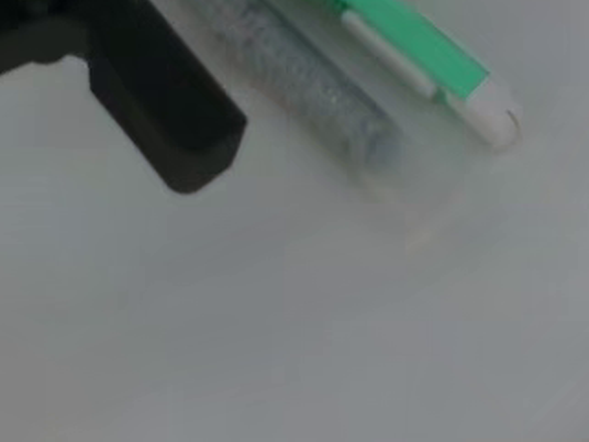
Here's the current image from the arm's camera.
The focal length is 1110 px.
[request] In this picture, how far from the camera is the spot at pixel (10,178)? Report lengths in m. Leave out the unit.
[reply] 0.257
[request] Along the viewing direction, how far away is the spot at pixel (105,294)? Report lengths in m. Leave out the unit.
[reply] 0.248
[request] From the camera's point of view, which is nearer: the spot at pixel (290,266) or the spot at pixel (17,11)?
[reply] spot at pixel (17,11)
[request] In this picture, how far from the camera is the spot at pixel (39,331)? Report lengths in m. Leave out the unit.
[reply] 0.247
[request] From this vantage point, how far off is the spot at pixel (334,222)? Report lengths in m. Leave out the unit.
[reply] 0.250
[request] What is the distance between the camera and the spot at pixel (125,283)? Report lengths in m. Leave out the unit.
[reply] 0.249
